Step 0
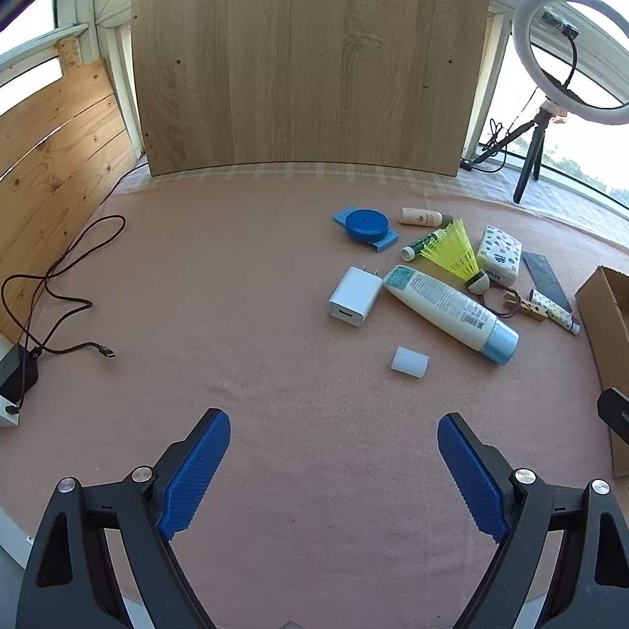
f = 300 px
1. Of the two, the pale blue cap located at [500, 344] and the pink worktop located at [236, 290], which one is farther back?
The pink worktop, I'd say.
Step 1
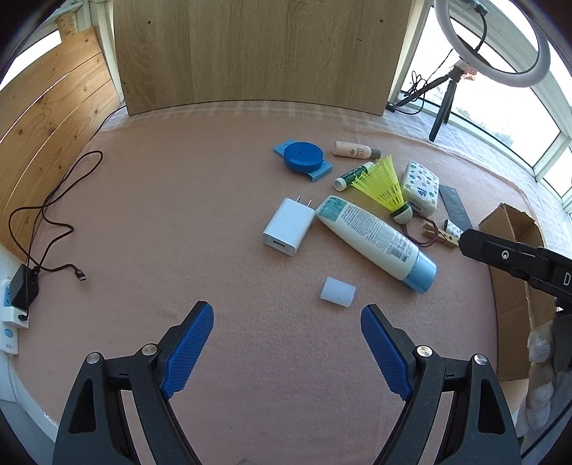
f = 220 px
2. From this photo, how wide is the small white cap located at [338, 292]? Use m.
The small white cap located at [338, 292]: about 0.021 m.
